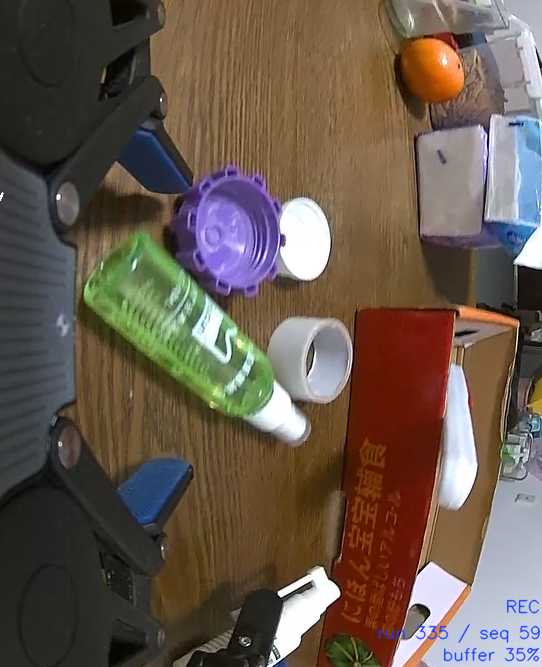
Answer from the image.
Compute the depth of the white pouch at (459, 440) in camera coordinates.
Looks like 186 mm.
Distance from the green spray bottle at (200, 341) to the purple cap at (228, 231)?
Somewhere around 60 mm.
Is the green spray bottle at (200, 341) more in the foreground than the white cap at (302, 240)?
Yes.
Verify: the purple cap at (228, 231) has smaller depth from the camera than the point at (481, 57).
Yes.
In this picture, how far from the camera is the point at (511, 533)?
Close to 1248 mm.
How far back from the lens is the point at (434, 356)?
I'd say 231 mm.
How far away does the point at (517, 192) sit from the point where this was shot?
278 mm or so.
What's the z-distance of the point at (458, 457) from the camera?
Its depth is about 169 mm.
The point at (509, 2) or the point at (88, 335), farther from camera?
Farther: the point at (509, 2)
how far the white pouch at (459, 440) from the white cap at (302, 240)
Best guess: 128 mm.
